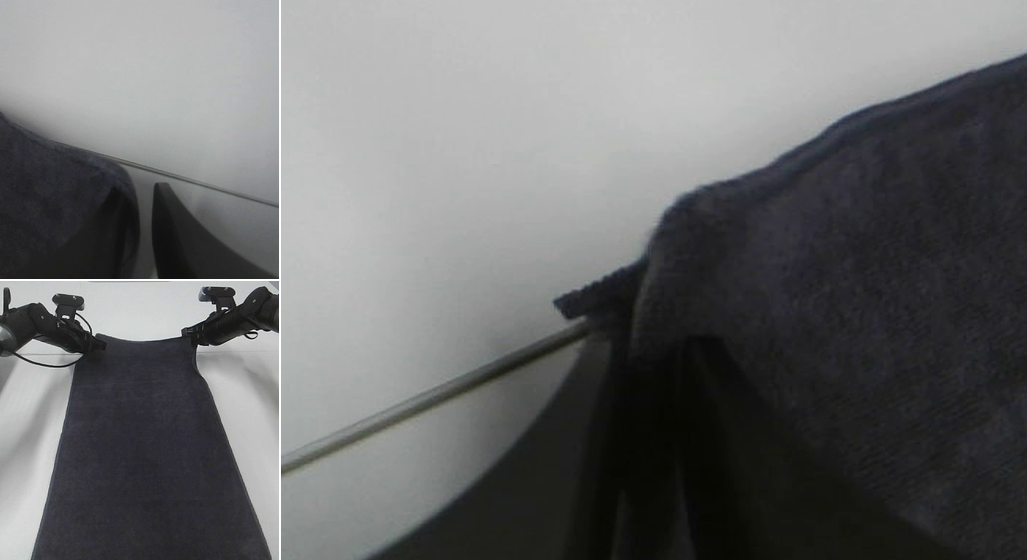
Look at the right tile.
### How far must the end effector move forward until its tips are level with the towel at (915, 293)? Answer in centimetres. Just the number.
6.2

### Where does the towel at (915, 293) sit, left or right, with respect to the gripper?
right

